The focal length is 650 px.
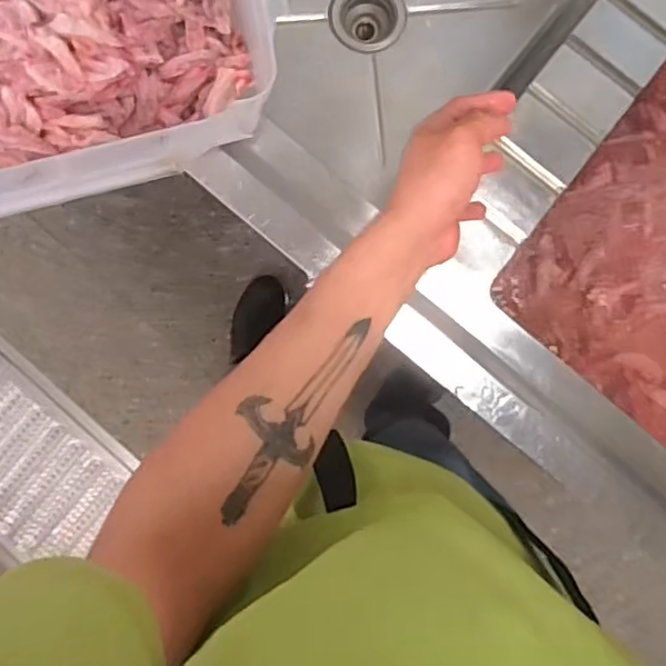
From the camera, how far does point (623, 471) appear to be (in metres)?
0.721

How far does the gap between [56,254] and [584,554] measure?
125.7 centimetres

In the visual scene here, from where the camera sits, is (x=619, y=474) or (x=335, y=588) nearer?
(x=335, y=588)

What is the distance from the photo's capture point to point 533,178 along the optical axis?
68.5 centimetres

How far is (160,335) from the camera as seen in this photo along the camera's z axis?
1.405 m

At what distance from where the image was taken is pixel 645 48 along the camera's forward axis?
26.57 inches

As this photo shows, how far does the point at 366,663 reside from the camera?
291mm

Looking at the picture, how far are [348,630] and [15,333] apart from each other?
4.226ft

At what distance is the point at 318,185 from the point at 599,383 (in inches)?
19.03

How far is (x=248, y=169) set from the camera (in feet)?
2.144

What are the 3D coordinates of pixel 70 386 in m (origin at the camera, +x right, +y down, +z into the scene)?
(-0.560, 0.094, 1.413)

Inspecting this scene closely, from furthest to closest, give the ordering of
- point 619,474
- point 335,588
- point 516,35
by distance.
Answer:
1. point 516,35
2. point 619,474
3. point 335,588

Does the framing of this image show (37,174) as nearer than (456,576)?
No

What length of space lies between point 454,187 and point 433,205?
19mm

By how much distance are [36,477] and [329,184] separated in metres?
1.106

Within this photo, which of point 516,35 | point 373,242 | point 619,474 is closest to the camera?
point 373,242

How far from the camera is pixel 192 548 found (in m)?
0.366

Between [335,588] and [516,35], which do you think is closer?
[335,588]

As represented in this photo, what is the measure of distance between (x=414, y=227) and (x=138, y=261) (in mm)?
1071

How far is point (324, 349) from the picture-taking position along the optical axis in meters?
0.405

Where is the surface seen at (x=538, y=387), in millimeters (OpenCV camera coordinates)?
(209, 44, 708)

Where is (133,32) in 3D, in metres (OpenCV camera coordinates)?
(-0.182, -0.274, 0.537)

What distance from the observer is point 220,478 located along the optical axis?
37.9 cm
